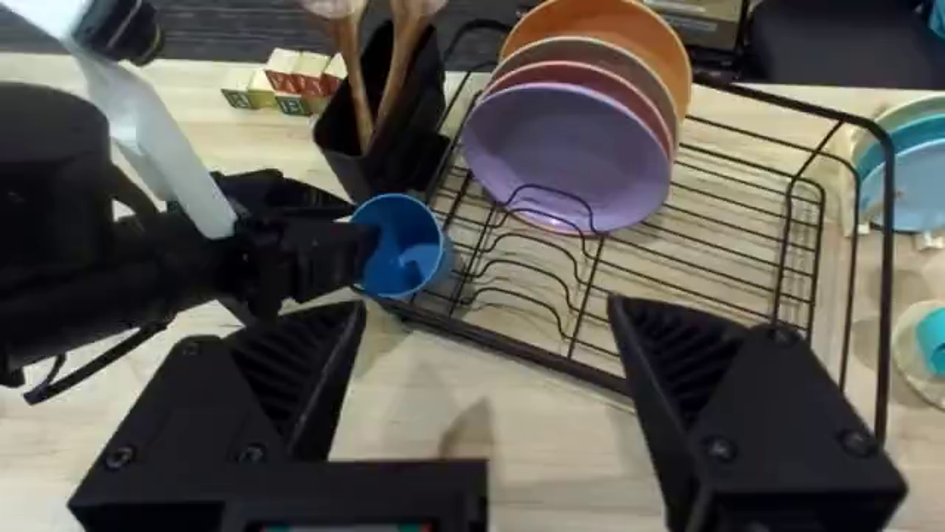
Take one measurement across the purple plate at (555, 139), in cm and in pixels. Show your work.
Real span ~ 17.1 cm
Edges: (472, 113), (662, 202)
Apparent span = sqrt((662 - 472)**2 + (202 - 113)**2) = 210 px
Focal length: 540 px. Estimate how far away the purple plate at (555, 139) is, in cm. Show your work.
Depth = focal length * real span / apparent span = 540 * 17.1 / 210 = 44.0 cm
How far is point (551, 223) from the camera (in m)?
0.523
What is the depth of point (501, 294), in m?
0.503
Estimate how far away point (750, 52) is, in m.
1.287
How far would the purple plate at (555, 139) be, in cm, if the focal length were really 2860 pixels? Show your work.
Depth = focal length * real span / apparent span = 2860 * 17.1 / 210 = 232.9 cm
